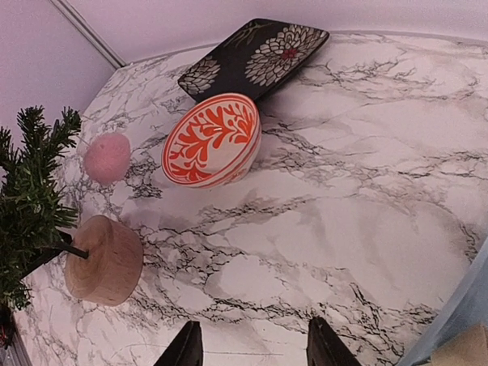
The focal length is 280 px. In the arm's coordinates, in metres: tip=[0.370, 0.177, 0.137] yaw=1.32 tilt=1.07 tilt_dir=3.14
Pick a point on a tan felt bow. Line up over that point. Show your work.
Tan felt bow: at (463, 363)
Going straight down, the gripper lands at: (321, 338)
Gap right in the image ≈ 0.100 m
Gap up in the image ≈ -0.037 m
Image right, in the arm's axes = (cos(yaw), sin(yaw)) = (cos(1.32), sin(1.32)) = (0.248, 0.969)
Image up, in the arm's axes = (-sin(yaw), cos(yaw)) = (-0.969, 0.248)
Move = gap right · image right + gap up · image up = 0.100 · (0.248, 0.969) + (-0.037) · (-0.969, 0.248) = (0.061, 0.088) m
New position = tip + move = (0.370, 0.177) + (0.061, 0.088) = (0.431, 0.265) m
Distance to move = √(0.061² + 0.088²) = 0.107 m
Lined up before moving (within 0.02 m)? 0.107 ≥ 0.02, so no
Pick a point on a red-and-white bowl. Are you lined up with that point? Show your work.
Red-and-white bowl: at (211, 149)
Going straight down, the gripper lands at: (321, 338)
Gap right in the image ≈ -0.099 m
Gap up in the image ≈ 0.210 m
Image right, in the arm's axes = (cos(yaw), sin(yaw)) = (cos(1.32), sin(1.32)) = (0.248, 0.969)
Image up, in the arm's axes = (-sin(yaw), cos(yaw)) = (-0.969, 0.248)
Move = gap right · image right + gap up · image up = -0.099 · (0.248, 0.969) + 0.210 · (-0.969, 0.248) = (-0.228, -0.044) m
New position = tip + move = (0.370, 0.177) + (-0.228, -0.044) = (0.142, 0.133) m
Distance to move = √((-0.228)² + (-0.044)²) = 0.232 m
Lined up (within 0.02 m)? 0.232 ≥ 0.02, so no
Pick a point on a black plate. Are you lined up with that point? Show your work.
Black plate: at (261, 54)
Going straight down, the gripper lands at: (321, 338)
Gap right in the image ≈ -0.030 m
Gap up in the image ≈ 0.386 m
Image right, in the arm's axes = (cos(yaw), sin(yaw)) = (cos(1.32), sin(1.32)) = (0.248, 0.969)
Image up, in the arm's axes = (-sin(yaw), cos(yaw)) = (-0.969, 0.248)
Move = gap right · image right + gap up · image up = -0.030 · (0.248, 0.969) + 0.386 · (-0.969, 0.248) = (-0.381, 0.067) m
New position = tip + move = (0.370, 0.177) + (-0.381, 0.067) = (-0.011, 0.244) m
Distance to move = √((-0.381)² + 0.067²) = 0.387 m
Lined up (within 0.02 m)? 0.387 ≥ 0.02, so no
